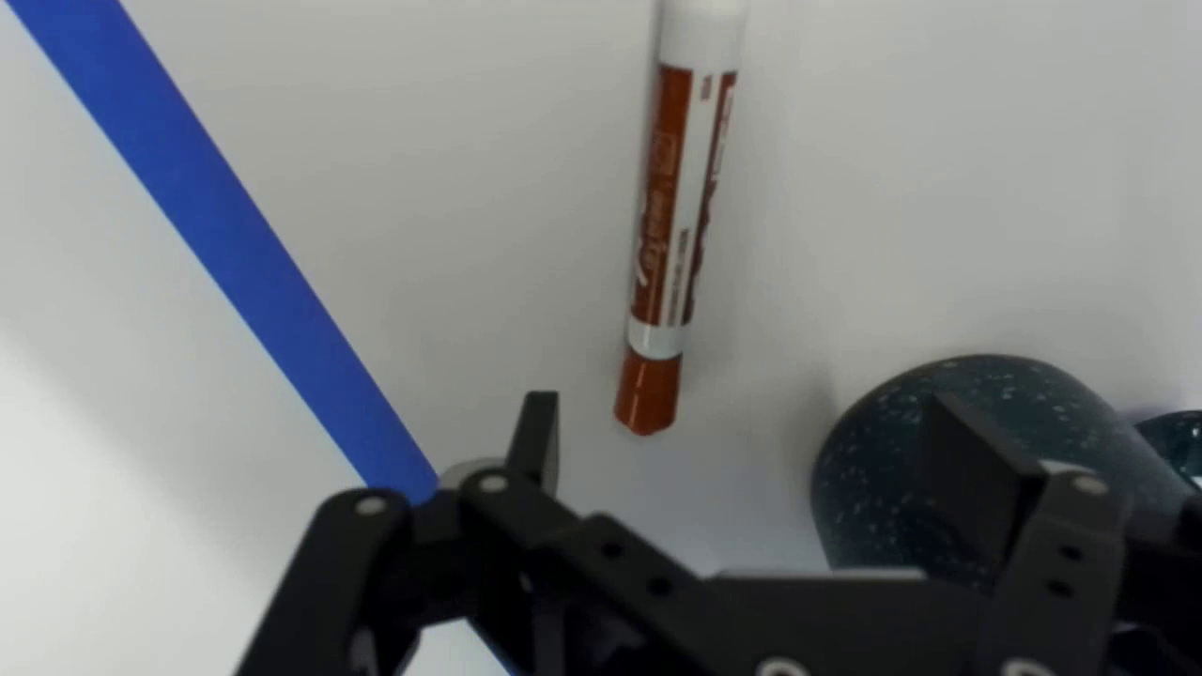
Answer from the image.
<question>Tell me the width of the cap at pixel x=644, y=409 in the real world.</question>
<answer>1.7cm</answer>
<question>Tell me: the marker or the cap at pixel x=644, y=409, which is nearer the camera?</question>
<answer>The marker</answer>
